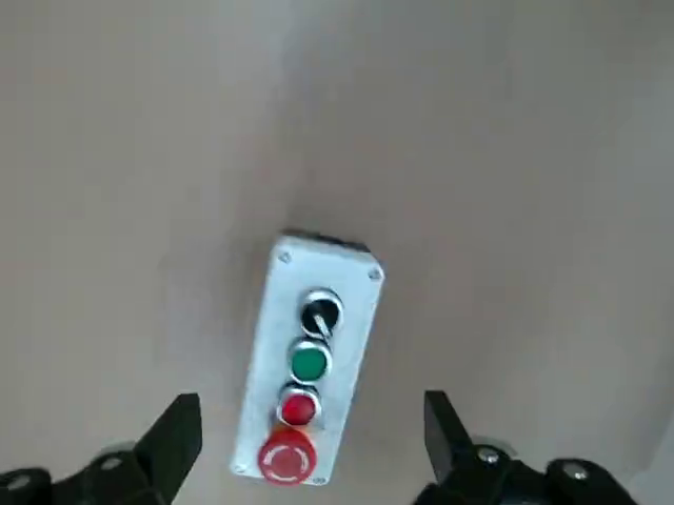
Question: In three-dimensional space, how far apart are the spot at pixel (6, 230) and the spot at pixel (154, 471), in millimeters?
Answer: 277 millimeters

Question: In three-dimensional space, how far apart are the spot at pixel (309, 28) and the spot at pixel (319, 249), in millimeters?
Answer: 154 millimeters

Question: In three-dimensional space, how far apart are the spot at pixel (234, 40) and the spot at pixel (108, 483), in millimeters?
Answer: 271 millimeters

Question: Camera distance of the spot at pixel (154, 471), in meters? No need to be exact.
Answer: 0.11 meters from the camera.

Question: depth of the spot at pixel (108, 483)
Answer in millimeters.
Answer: About 90 millimeters.

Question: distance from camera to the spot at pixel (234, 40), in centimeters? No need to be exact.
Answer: 28 centimeters or so.

